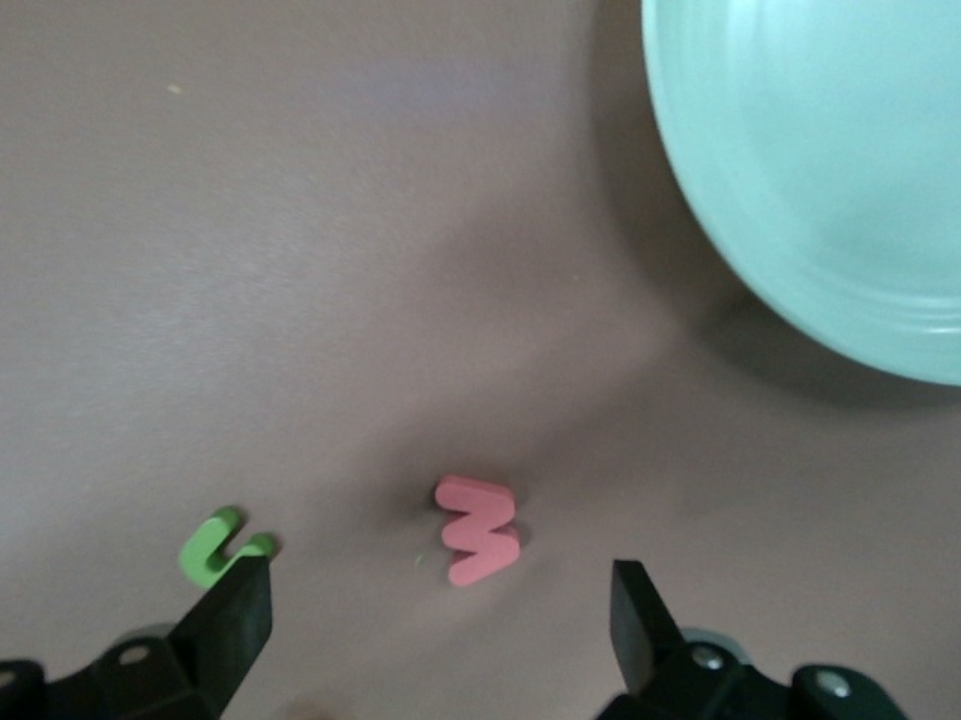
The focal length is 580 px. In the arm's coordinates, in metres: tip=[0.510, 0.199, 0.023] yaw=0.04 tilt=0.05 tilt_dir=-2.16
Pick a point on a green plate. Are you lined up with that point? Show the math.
Green plate: at (811, 165)
Going straight down, the gripper lands at: (452, 533)
Gap right in the picture ~ 0.105 m
Gap up in the picture ~ 0.113 m
Picture right, in the arm's axes = (cos(yaw), sin(yaw)) = (cos(0.04), sin(0.04)) = (0.999, 0.040)
Picture up, in the arm's axes = (-sin(yaw), cos(yaw)) = (-0.040, 0.999)
Move = gap right * picture right + gap up * picture up = 0.105 * (0.999, 0.040) + 0.113 * (-0.040, 0.999) = (0.100, 0.117) m
New position = tip + move = (0.510, 0.199) + (0.100, 0.117) = (0.610, 0.316) m
Length of the move = sqrt(0.100**2 + 0.117**2) = 0.154 m
Lined up (within 0.02 m)? 0.154 >= 0.02, so no
